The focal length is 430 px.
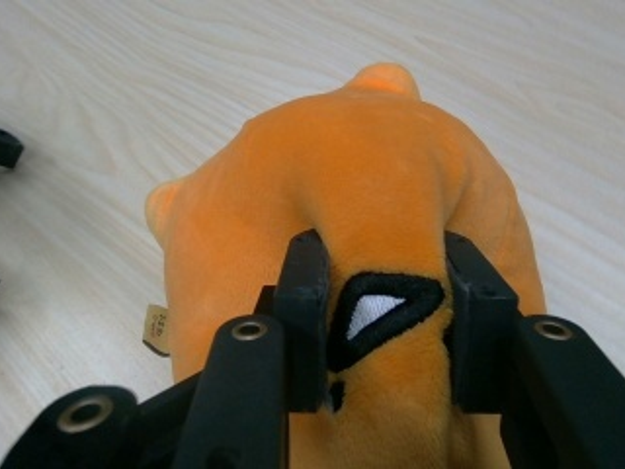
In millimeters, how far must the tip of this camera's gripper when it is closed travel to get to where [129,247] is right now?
167

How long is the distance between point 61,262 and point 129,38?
17.1 centimetres

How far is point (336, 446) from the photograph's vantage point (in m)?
0.08

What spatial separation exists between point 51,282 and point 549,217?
0.853ft

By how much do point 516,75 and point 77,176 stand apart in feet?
0.89

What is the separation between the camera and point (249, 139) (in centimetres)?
11.7

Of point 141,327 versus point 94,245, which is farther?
point 94,245

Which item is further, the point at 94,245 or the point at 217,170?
the point at 94,245

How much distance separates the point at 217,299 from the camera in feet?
0.34

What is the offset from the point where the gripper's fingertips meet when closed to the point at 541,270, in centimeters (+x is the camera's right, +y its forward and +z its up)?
(9.4, 8.5, -1.1)

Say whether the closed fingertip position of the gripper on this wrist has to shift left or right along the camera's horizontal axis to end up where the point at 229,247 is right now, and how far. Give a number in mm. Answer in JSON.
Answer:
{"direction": "left", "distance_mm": 37}

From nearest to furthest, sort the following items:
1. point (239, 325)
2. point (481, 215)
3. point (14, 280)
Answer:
point (239, 325)
point (481, 215)
point (14, 280)

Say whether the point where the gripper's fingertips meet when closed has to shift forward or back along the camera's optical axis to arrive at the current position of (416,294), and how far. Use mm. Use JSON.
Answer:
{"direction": "back", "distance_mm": 33}

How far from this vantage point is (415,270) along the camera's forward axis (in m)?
0.08

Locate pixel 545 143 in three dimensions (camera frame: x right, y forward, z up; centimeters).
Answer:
(13.0, 22.7, 5.1)

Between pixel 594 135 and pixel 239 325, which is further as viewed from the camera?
pixel 594 135

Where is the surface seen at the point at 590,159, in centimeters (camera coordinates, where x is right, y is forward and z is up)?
(15.1, 21.9, 4.1)

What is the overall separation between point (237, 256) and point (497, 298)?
61 millimetres

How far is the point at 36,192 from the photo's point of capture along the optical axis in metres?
0.26

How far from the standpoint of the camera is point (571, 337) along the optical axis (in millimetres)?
64

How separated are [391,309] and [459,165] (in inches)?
1.96

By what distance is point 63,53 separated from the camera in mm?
310

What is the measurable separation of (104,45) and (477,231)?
0.993 ft

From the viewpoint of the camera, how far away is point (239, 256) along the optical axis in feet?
0.35

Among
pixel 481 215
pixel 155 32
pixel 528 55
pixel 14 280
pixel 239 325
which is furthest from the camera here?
pixel 155 32

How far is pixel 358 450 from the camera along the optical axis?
0.08 metres

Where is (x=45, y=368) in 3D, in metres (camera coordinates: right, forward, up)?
(-0.127, 0.210, -0.064)
